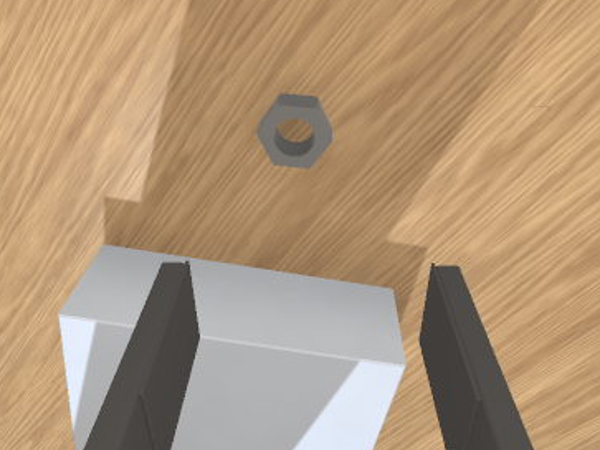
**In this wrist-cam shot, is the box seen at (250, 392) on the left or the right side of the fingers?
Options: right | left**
left

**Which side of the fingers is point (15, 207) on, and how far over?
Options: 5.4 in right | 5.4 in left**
5.4 in left

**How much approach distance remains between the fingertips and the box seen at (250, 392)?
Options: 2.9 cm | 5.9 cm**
5.9 cm

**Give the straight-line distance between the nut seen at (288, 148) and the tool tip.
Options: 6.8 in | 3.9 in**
3.9 in

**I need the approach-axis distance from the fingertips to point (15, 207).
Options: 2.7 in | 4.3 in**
4.3 in

